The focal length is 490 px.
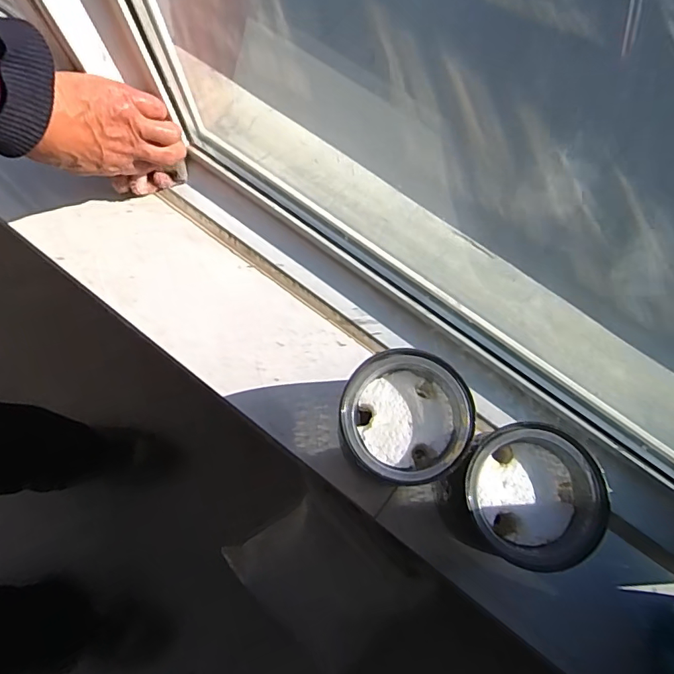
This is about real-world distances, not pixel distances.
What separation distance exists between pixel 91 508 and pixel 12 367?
35.8 centimetres

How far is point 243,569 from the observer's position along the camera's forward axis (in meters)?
0.924

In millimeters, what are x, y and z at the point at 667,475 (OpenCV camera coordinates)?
(305, 127, 450)

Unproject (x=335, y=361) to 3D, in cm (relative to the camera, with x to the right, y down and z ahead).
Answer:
(-0.2, 2.5, 50.8)

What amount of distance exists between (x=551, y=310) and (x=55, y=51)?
538 millimetres

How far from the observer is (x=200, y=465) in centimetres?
108.8

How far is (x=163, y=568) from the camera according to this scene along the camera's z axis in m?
0.929

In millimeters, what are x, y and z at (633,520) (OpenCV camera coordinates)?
(282, 175, 463)

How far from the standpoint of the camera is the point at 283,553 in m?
0.944

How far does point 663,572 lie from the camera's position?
0.463 m

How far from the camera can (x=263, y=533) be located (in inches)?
37.48

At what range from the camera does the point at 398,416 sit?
394 mm

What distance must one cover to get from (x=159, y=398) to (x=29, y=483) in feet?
1.015

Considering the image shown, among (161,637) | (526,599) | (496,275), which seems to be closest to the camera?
(526,599)

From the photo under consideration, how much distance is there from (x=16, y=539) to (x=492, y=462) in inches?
39.94

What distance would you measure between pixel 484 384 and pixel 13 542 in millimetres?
995

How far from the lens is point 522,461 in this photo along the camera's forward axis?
1.270 feet

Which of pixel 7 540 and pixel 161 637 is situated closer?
pixel 161 637

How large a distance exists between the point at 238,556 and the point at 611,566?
26.70 inches

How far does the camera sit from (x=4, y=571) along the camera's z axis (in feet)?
3.071

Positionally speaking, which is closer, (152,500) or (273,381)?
(273,381)

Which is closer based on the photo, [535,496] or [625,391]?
[535,496]

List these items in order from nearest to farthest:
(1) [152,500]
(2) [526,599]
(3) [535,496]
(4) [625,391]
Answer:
(3) [535,496], (2) [526,599], (4) [625,391], (1) [152,500]
